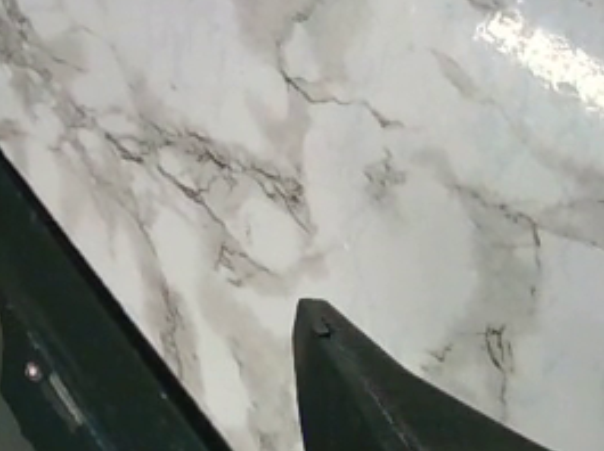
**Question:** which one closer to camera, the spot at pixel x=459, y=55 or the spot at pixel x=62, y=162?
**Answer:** That would be the spot at pixel x=459, y=55.

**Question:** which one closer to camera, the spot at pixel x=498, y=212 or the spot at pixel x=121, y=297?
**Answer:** That would be the spot at pixel x=498, y=212.

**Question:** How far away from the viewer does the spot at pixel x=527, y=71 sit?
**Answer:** 0.24 m.

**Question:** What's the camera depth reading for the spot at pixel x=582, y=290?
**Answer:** Its depth is about 0.24 m.

